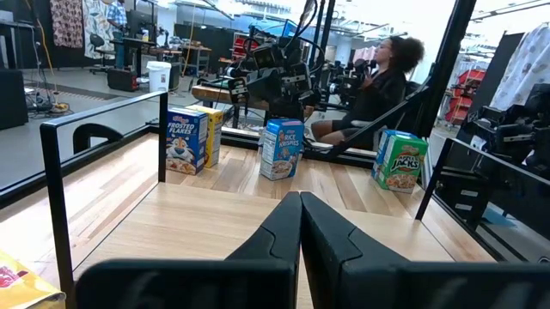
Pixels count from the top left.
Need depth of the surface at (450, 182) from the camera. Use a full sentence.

From the viewpoint of this photo, the surface at (450, 182) is 76.1 cm away.

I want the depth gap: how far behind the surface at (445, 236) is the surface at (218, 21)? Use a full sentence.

The depth of the surface at (218, 21) exceeds that of the surface at (445, 236) by 344.5 cm.

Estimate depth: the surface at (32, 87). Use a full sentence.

The photo places the surface at (32, 87) at a depth of 363.8 cm.

